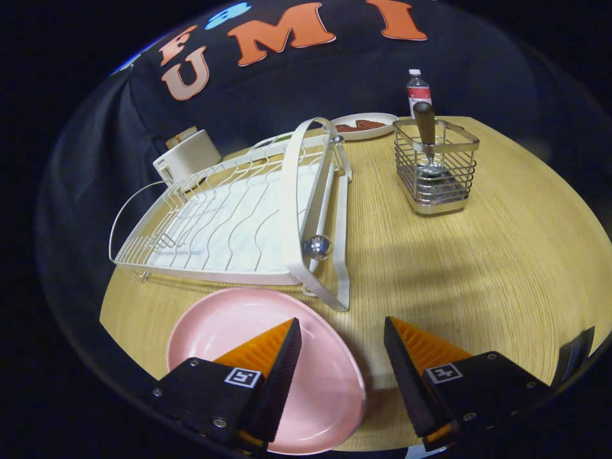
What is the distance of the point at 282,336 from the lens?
0.374ft

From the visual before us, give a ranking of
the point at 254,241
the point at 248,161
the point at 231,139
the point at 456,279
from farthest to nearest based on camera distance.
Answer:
1. the point at 231,139
2. the point at 248,161
3. the point at 254,241
4. the point at 456,279

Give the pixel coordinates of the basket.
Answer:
[436,169]

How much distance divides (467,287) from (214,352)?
0.818 feet

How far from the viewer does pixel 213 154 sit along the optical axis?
601 millimetres

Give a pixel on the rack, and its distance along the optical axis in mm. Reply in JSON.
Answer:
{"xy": [224, 217], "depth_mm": 336}

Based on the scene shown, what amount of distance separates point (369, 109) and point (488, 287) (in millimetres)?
643

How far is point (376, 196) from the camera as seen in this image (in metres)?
0.26

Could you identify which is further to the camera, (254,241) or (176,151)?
(176,151)

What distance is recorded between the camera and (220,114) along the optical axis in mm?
629

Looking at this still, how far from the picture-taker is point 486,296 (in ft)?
0.39

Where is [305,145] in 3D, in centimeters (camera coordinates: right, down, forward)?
(-0.4, -14.2, 28.8)

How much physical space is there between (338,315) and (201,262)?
0.711 ft

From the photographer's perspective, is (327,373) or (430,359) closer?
(430,359)

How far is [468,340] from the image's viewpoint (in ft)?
0.33

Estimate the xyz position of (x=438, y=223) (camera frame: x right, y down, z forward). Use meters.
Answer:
(0.140, -0.009, 0.191)

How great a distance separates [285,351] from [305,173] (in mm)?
303

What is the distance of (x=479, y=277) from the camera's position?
0.13 meters

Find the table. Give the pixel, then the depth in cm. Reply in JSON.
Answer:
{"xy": [466, 268], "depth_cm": 14.4}

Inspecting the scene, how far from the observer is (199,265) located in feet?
0.90
